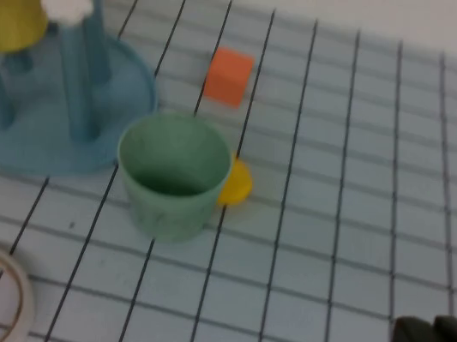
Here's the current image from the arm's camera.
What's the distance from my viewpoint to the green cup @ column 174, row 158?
39.7cm.
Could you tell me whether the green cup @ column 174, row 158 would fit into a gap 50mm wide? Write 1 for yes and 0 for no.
0
